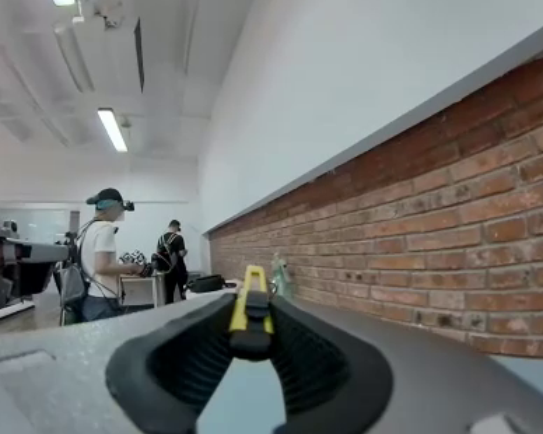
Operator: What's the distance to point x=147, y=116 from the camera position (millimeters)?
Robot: 2683
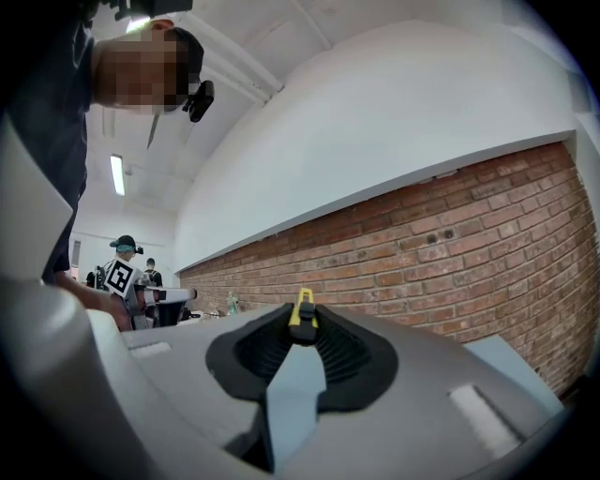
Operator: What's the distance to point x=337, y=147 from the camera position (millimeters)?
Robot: 548
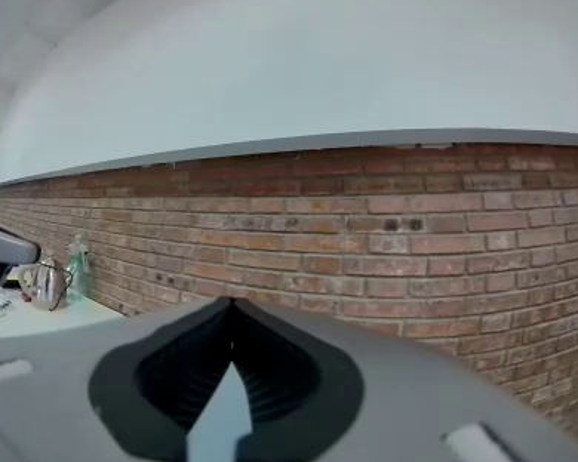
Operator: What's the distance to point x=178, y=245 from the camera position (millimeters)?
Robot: 760
